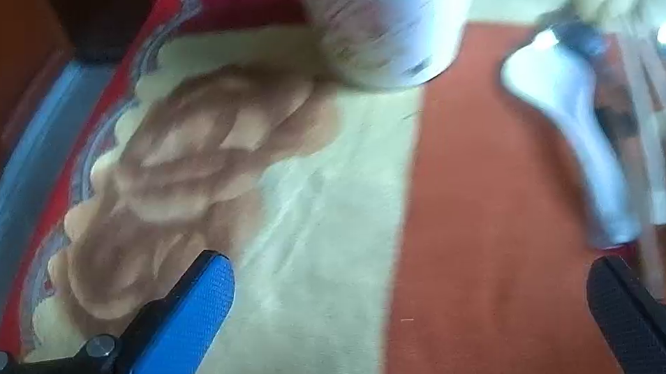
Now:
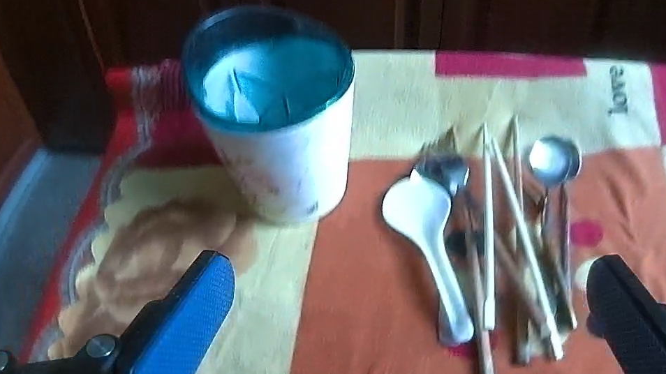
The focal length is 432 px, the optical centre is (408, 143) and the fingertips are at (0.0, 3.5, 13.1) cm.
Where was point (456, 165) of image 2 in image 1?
[590, 33]
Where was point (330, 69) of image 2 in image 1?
out of view
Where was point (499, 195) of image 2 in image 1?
[641, 70]
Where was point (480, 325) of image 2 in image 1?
[643, 222]
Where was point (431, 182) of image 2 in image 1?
[561, 48]
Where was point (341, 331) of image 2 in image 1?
[464, 227]
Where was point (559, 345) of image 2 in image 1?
out of view
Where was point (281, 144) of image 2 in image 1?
out of view
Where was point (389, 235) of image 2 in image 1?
[516, 107]
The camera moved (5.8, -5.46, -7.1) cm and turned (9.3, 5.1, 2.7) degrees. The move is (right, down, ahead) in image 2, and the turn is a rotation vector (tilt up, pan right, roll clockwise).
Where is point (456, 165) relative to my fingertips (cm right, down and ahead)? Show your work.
In image 1: (590, 33)
Lens distortion: too large to triangulate
Depth by eye ≈ 36.6 cm
Right of the camera = (x − centre x) × depth ÷ focal length = (456 − 408) × 36.6 ÷ 432 = 4.1 cm
Down from the camera = (y − centre y) × depth ÷ focal length = (165 − 143) × 36.6 ÷ 432 = 1.9 cm
Offset = (right, down, depth) − fingertips = (4.1, 1.9, 36.6) − (0.0, 3.5, 13.1) = (4.1, -1.6, 23.5) cm
Would the fingertips close on that exact spot? no
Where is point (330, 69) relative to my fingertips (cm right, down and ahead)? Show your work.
In image 1: out of view, so can't triangulate
Depth by eye ≈ 31.4 cm
Right of the camera ≈ -5.8 cm
Down from the camera ≈ -5.5 cm
Offset = (right, down, depth) − fingertips = (-5.8, -5.5, 31.4) − (0.0, 3.5, 13.1) = (-5.8, -9.0, 18.3) cm
Would the fingertips close on that exact spot? no
